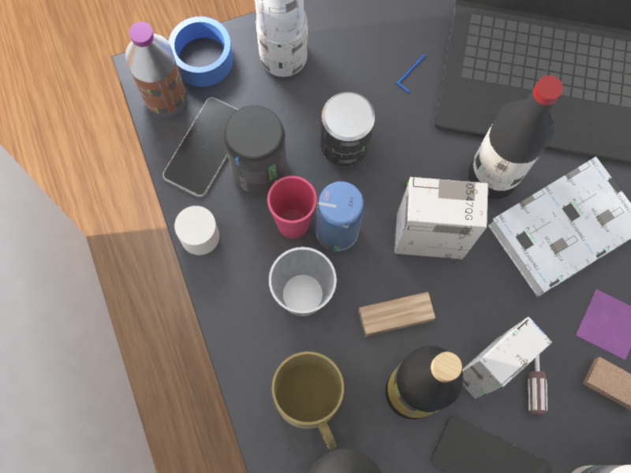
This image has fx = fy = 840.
How far does the tile located at [607, 324] lie from the point of view of this shot?
1.20 m
Give the depth of the bottle located at [516, 139] relative to the camera.
1.06 m
Find the distance between pixel [459, 79] and the camera.
1.29 m
What's the distance from my viewpoint to the cup located at [302, 281]?
1.21 m
What's the camera depth reading for pixel [494, 102]?
1.28 m
nearer the camera? pixel [362, 23] or pixel [456, 188]
Pixel [456, 188]
is the camera less than 0.5 m away from pixel [165, 40]
(Y/N)
N
Along the viewing direction, how far away is pixel [591, 198]?
1.22 m
